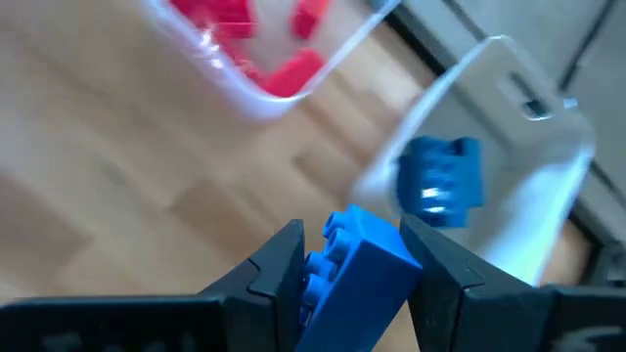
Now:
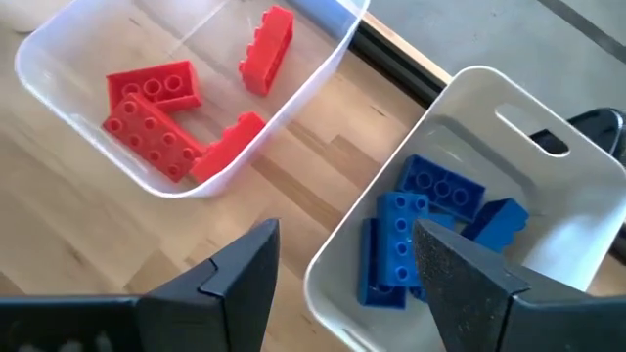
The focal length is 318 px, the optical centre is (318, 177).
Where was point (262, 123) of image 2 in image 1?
[322, 61]
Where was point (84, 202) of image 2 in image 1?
[124, 118]
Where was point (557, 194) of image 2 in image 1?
[526, 152]
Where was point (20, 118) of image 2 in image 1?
[44, 17]
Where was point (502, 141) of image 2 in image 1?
[494, 107]
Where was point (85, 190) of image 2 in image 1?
[125, 105]
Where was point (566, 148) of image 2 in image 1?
[543, 112]
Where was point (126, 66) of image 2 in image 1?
out of view
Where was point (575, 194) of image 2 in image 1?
[542, 150]
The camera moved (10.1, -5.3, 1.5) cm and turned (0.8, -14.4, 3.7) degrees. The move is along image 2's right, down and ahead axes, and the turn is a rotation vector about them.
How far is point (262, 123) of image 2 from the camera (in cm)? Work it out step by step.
Same point in image 1: (322, 61)
Lens distortion: small
Without the rotation = (322, 61) rotated by (-0.8, 14.4, -3.7) degrees = (396, 60)
Shift in x = 396 - 262 = 134 px
Pixels from centre = 396 - 318 = 78 px
Depth = (focal length * move right - pixels from centre * move ahead) / shift = (318 * 10.1 - 78 * 1.5) / 134 = (3211.8 - 117) / 134 = 3094.8 / 134 = 23.1 cm
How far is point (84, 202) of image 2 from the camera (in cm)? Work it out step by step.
Same point in image 1: (124, 118)
Lens distortion: small
Without the rotation = (124, 118) rotated by (-0.8, 14.4, -3.7) degrees = (218, 138)
Shift in x = 218 - 84 = 134 px
Pixels from centre = 218 - 318 = -100 px
Depth = (focal length * move right - pixels from centre * move ahead) / shift = (318 * 10.1 - (-100) * 1.5) / 134 = (3211.8 - (-150)) / 134 = 3361.8 / 134 = 25.1 cm
